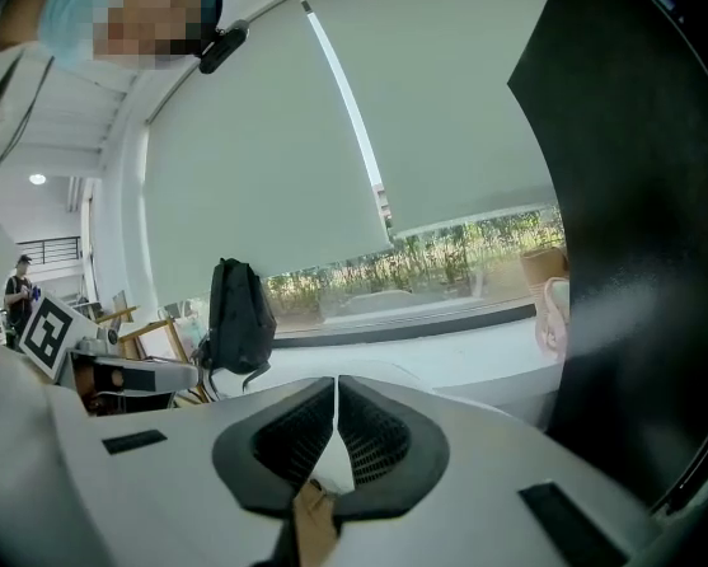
(1) Tell me which of the spot at pixel (421, 205) and the spot at pixel (418, 263) sits nearer to the lens. Reply in plain English.
Solution: Comparing the spot at pixel (421, 205) and the spot at pixel (418, 263), the smaller distance from the camera belongs to the spot at pixel (421, 205).
(2) is the camera less than 0.4 meters away from the spot at pixel (252, 326)
Solution: no
(3) I'm checking: the spot at pixel (251, 172) further than 0.3 meters from the camera?
Solution: yes
(4) The spot at pixel (387, 345) is how far from the spot at pixel (418, 263)? Reply in plain English.
Solution: The segment joining the spot at pixel (418, 263) and the spot at pixel (387, 345) has a length of 0.361 meters.
(5) how far apart the spot at pixel (252, 326) and the spot at pixel (421, 205)
Reply in plain English.
Solution: Straight-line distance, the spot at pixel (252, 326) to the spot at pixel (421, 205): 0.748 meters.
(6) How long would a straight line from the spot at pixel (251, 172) to the spot at pixel (247, 192) be? Reply in plain English.
Solution: distance from the spot at pixel (251, 172) to the spot at pixel (247, 192) is roughly 0.093 meters
(7) Can you tell if the spot at pixel (247, 192) is more than 0.4 meters away from the camera?
Solution: yes
(8) The spot at pixel (242, 347) — depth? Reply in plain English.
Solution: The estimated depth of the spot at pixel (242, 347) from the camera is 0.665 meters.
